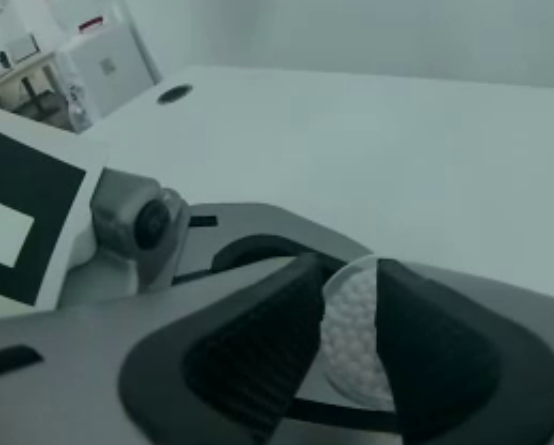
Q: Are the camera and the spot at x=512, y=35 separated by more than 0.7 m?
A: No.
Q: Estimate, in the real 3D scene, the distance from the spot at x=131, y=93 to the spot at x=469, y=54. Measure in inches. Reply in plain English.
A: The estimated distance from the spot at x=469, y=54 to the spot at x=131, y=93 is 52.4 in.
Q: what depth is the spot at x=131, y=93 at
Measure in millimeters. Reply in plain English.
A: The distance from the camera to the spot at x=131, y=93 is 1306 mm.
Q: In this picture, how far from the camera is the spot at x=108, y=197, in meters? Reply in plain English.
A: Measured from the camera, the spot at x=108, y=197 is 0.110 m away.
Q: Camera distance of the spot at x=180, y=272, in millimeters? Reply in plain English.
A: In this image, the depth of the spot at x=180, y=272 is roughly 137 mm.
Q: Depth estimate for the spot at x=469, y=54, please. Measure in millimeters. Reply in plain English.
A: The distance from the camera to the spot at x=469, y=54 is 435 mm.
